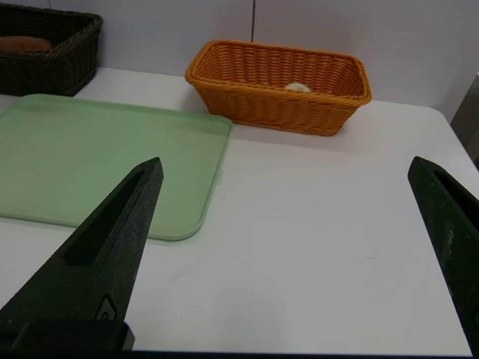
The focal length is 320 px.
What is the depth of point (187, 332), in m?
0.293
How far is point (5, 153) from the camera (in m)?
0.453
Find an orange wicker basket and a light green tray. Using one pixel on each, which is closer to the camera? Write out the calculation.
Orange wicker basket: at (239, 74), depth: about 64.5 cm
Light green tray: at (35, 167), depth: about 43.6 cm
Depths: 43.6 < 64.5
Answer: light green tray
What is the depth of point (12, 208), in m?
0.382
